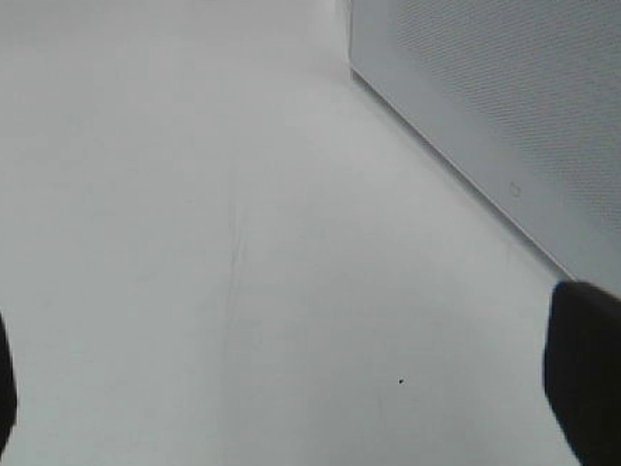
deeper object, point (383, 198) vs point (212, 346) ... point (383, 198)
